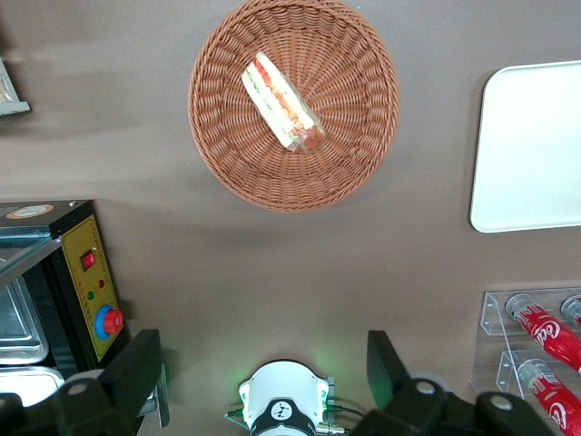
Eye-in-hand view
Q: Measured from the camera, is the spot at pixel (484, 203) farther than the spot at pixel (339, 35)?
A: yes
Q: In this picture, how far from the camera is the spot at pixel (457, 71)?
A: 0.519 meters
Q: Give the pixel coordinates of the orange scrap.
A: not in frame
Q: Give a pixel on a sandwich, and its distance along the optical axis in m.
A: (282, 102), 0.438 meters
